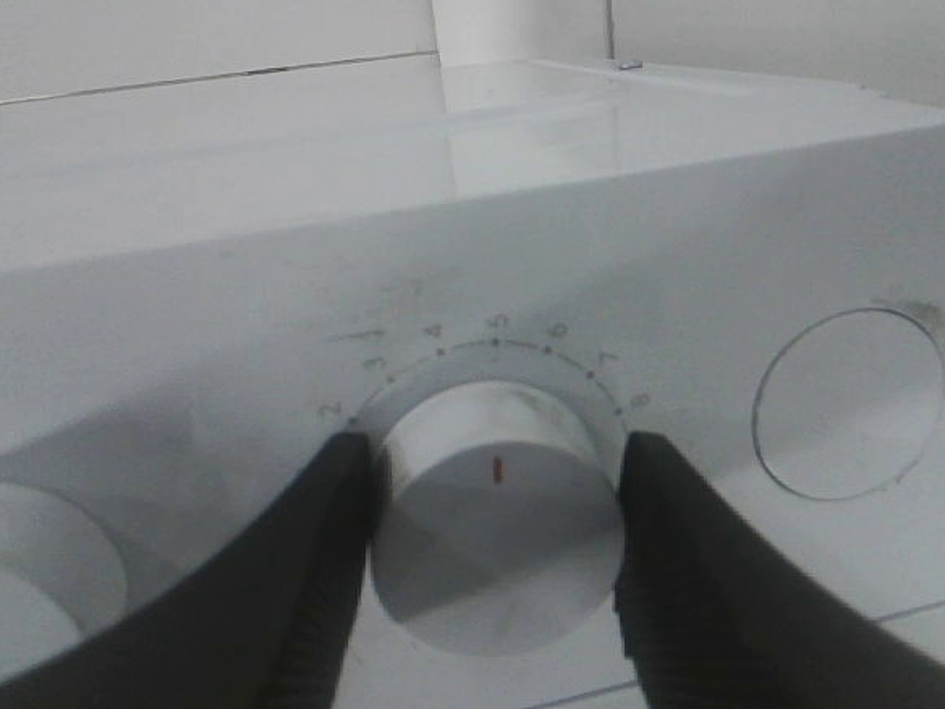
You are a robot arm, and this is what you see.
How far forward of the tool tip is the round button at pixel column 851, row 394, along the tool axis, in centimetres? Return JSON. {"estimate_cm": 1.0}
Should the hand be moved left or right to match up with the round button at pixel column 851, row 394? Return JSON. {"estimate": "right"}
